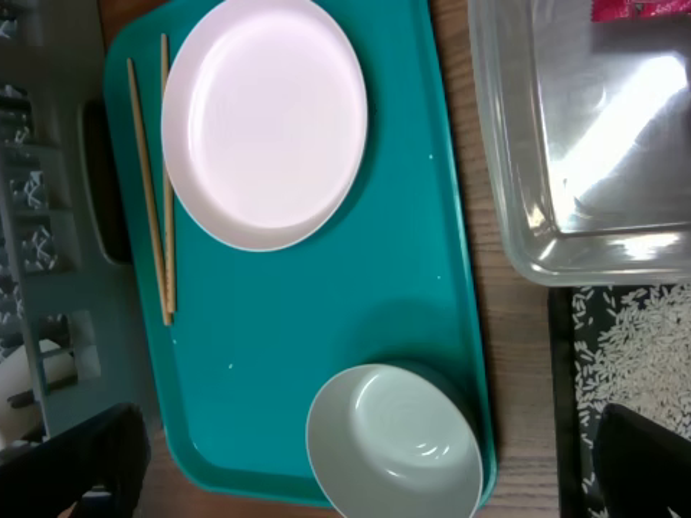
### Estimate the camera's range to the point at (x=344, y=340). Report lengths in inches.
Estimated at 13.8 in.

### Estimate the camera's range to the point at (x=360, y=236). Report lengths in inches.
Estimated at 13.2 in.

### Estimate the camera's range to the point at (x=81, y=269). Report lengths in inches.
Estimated at 16.0 in.

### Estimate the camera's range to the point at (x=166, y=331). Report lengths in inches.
Estimated at 17.2 in.

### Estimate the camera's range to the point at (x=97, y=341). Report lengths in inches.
Estimated at 16.2 in.

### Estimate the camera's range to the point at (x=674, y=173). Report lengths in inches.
Estimated at 9.5 in.

